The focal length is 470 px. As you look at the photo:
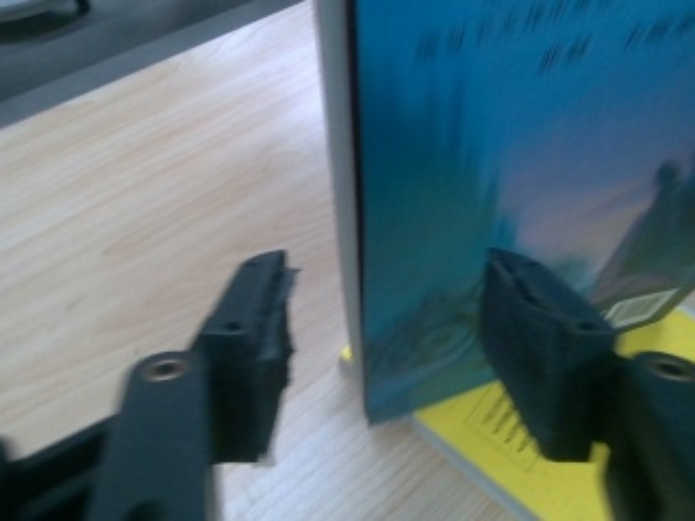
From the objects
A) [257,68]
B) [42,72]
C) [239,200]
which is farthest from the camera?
[42,72]

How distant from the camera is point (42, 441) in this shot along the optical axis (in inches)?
9.45

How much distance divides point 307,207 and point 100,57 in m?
1.521

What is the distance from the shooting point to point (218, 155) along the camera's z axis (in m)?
0.359

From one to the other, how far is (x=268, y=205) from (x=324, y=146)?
7.0cm

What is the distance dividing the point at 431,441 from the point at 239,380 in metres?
0.183

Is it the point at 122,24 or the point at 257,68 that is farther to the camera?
the point at 122,24

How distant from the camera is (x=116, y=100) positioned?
1.318ft

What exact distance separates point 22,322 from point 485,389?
0.888ft

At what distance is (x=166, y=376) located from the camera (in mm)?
68

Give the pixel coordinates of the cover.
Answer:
[452,187]

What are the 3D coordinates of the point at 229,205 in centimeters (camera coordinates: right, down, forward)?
(-8.4, -3.9, 33.0)

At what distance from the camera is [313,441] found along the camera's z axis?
238 mm

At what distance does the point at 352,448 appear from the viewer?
0.775ft

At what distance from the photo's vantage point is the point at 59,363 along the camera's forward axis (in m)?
0.265

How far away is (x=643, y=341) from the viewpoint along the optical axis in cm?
25.1

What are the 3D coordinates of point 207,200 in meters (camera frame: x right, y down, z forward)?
(-0.100, -0.042, 0.333)

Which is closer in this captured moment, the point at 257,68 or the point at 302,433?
the point at 302,433
